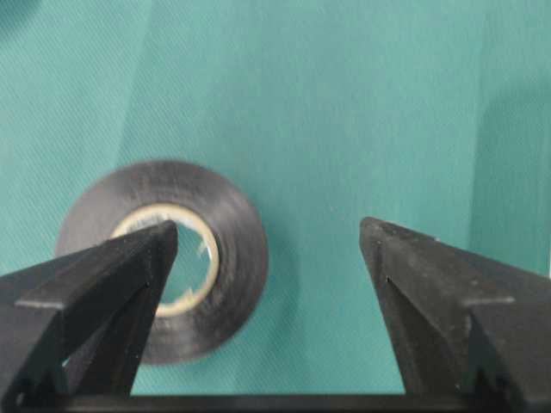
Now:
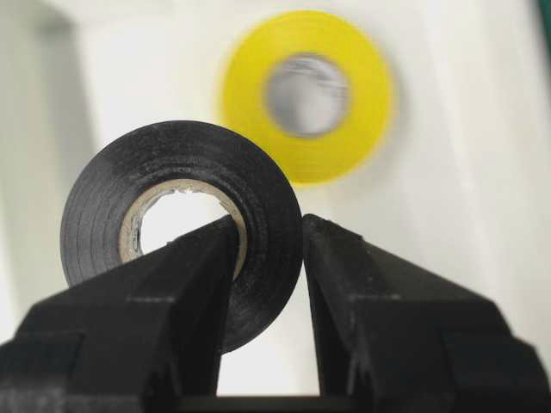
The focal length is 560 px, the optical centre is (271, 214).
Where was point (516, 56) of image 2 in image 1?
out of view
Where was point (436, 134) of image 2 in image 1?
out of view
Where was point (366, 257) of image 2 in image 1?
on the gripper
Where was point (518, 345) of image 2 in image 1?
on the gripper
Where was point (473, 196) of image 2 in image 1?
out of view
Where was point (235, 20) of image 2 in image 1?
out of view
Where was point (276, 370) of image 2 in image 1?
out of view
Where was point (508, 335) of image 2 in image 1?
on the gripper
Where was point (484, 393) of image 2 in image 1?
out of view
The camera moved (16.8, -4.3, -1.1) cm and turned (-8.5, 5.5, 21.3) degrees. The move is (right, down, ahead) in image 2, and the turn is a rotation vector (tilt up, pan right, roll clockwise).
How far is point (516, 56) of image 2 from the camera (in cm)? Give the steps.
Same point in image 1: out of view, so can't triangulate
Depth ~ 22.0 cm
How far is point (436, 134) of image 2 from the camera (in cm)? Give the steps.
Same point in image 1: out of view, so can't triangulate
Depth ~ 25.2 cm
